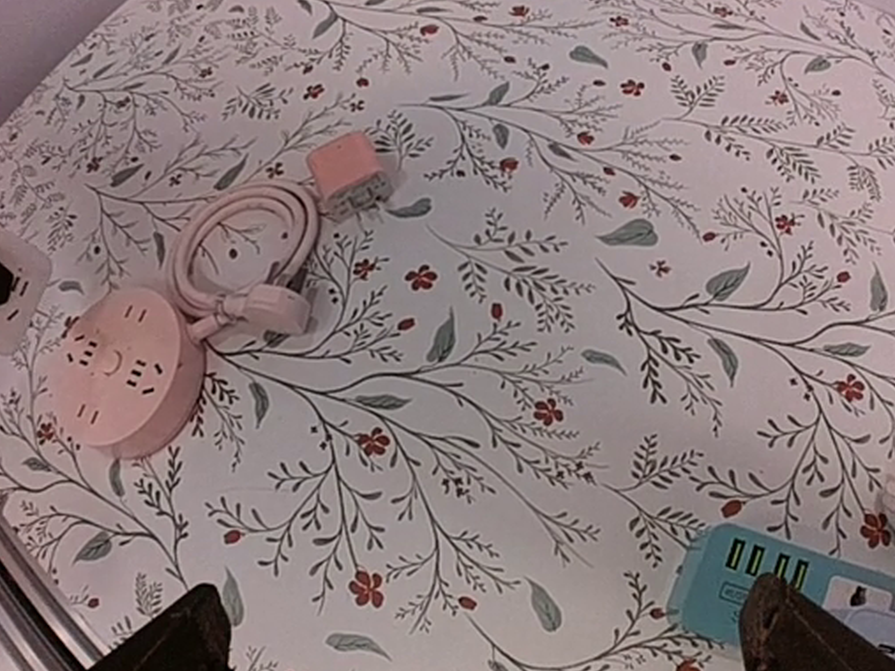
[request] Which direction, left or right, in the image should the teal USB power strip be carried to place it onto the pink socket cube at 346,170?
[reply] left
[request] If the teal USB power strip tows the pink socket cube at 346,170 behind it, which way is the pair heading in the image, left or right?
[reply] right
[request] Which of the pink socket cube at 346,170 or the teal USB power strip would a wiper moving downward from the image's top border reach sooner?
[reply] the pink socket cube
